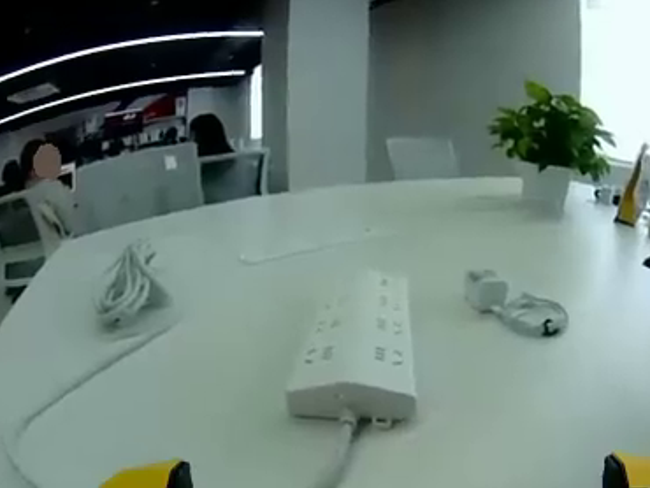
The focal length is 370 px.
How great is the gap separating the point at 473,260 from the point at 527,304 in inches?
6.36

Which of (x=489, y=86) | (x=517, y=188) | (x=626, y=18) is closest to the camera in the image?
(x=517, y=188)

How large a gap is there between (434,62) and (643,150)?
2.633 metres

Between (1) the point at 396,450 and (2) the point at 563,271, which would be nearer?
(1) the point at 396,450

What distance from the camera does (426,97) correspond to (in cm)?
313.1

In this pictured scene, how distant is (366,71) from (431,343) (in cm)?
298.3

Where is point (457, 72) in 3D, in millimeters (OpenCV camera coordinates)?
(1044, -1481, 2765)

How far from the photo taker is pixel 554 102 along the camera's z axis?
827 mm

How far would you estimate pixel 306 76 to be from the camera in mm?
2719

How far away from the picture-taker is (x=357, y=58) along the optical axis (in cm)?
281.6

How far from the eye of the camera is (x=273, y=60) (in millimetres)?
2874

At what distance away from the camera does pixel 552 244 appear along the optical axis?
1.973ft

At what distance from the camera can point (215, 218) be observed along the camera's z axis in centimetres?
89.6

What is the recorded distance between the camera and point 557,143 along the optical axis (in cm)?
80.9

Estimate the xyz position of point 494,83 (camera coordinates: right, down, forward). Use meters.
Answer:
(1.239, -1.289, 2.475)

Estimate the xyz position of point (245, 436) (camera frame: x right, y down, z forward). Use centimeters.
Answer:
(-6.1, 13.3, 23.5)

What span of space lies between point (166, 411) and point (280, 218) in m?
0.619

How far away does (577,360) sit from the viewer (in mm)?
275

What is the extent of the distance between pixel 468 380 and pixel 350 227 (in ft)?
1.630

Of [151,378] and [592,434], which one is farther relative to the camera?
[151,378]

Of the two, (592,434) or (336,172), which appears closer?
(592,434)

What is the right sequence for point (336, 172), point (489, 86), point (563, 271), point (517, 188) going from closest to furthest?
point (563, 271) → point (517, 188) → point (489, 86) → point (336, 172)

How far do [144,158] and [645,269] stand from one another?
1.420 metres
